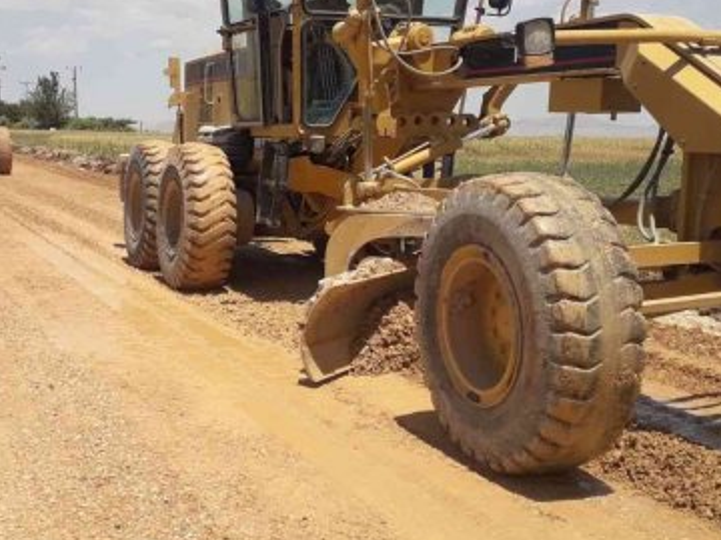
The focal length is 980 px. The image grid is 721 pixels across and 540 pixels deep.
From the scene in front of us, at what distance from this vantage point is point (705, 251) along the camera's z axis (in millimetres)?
4447

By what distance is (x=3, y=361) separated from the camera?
5992 mm

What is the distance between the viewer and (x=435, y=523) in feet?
12.5

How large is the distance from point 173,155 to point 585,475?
5.27 meters

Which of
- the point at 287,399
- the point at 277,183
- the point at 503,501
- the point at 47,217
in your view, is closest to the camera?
the point at 503,501

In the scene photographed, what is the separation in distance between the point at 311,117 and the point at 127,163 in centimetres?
308

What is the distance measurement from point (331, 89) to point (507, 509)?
434cm

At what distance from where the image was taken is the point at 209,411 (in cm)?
513

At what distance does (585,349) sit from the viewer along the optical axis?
370 cm

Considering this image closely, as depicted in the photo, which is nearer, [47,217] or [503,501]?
[503,501]

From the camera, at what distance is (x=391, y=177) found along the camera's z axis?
21.5 feet

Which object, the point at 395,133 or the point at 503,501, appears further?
the point at 395,133

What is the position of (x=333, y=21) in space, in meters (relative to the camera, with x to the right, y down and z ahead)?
(-0.21, -1.91, 7.46)

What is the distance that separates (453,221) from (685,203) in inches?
42.7

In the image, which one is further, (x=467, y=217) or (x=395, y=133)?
(x=395, y=133)

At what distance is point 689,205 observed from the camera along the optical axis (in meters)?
4.58

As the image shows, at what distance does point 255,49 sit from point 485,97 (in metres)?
2.03

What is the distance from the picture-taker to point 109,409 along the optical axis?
509 centimetres

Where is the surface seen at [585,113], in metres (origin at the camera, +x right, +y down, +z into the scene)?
(1.13, -0.79, 5.01)

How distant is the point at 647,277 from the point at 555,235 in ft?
4.29

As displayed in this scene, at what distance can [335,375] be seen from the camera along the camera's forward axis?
570 cm

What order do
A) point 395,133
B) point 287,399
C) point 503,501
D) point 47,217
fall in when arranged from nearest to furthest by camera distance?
point 503,501 → point 287,399 → point 395,133 → point 47,217

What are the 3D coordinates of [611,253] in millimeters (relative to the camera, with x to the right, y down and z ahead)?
(947, -67, 3809)
